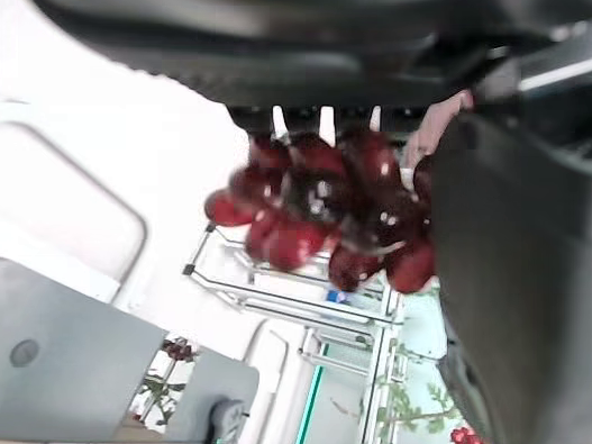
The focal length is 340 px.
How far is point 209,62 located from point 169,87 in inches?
37.67

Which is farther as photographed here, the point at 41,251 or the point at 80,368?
the point at 41,251

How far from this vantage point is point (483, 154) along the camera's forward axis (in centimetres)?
6.1

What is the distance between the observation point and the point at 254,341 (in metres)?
1.496

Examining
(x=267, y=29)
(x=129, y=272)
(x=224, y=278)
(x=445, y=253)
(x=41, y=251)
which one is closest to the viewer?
(x=267, y=29)

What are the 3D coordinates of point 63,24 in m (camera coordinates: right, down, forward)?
(-0.039, -0.033, 0.060)

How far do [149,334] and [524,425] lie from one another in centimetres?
46.5

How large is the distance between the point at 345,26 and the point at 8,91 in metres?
0.776

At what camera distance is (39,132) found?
0.656 m

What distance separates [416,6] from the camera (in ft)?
0.152

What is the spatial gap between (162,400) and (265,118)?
0.519 meters

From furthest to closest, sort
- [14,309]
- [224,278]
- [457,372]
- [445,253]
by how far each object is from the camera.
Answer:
[224,278] > [14,309] > [457,372] > [445,253]

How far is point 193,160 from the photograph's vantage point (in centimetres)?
102.8

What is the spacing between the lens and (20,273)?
1.033 ft

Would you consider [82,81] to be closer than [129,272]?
Yes

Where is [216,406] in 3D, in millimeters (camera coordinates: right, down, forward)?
(-138, 323, 617)

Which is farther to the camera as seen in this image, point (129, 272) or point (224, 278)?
point (224, 278)

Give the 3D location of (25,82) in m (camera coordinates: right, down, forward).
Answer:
(-0.476, -0.246, 0.635)

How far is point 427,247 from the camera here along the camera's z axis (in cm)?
11.0

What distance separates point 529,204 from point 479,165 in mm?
12

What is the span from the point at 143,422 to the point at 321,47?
55.5 cm

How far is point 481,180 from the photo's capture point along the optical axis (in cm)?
6.3

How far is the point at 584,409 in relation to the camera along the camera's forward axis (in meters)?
0.063
